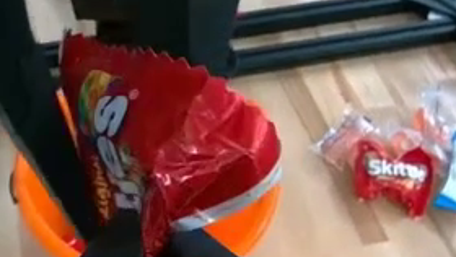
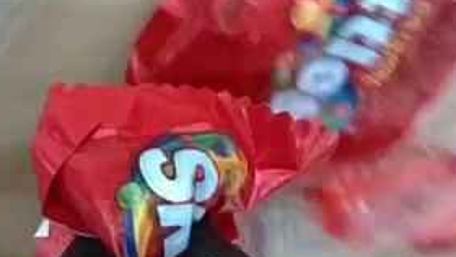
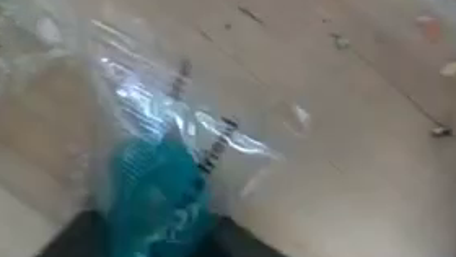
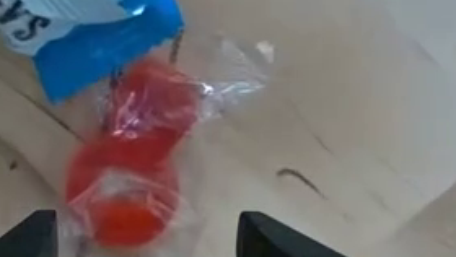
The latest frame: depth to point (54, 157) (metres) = 0.115
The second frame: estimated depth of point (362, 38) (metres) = 0.108
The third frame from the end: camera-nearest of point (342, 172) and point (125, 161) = point (125, 161)
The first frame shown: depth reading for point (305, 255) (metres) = 0.459
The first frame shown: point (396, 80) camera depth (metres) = 0.597
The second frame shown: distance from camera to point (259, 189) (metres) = 0.097
